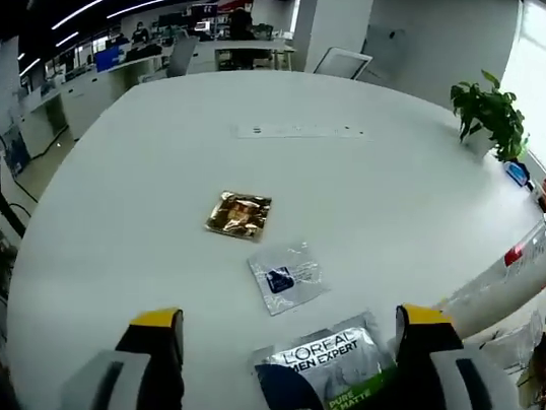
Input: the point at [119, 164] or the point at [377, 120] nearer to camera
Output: The point at [119, 164].
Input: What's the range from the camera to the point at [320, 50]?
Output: 207.1 cm.
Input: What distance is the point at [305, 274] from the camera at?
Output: 20.4 cm.
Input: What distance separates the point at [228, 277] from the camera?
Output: 19.7 cm.
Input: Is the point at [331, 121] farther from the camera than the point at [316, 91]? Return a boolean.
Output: False
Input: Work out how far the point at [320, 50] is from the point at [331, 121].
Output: 238.2 cm.
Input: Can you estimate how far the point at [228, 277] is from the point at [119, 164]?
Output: 29.6 cm.
